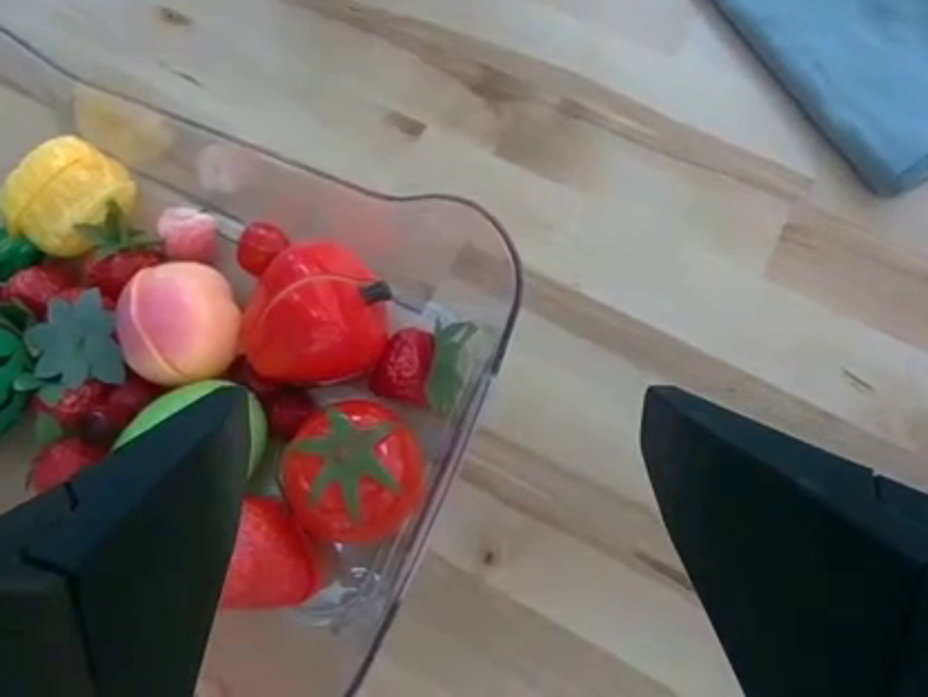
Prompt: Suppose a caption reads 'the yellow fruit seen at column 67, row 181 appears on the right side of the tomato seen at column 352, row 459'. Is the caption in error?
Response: Yes.

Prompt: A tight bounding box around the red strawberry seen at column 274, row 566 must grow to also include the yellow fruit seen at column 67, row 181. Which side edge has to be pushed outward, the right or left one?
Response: Left.

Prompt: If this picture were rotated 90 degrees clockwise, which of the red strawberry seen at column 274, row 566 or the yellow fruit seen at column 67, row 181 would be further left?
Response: The red strawberry.

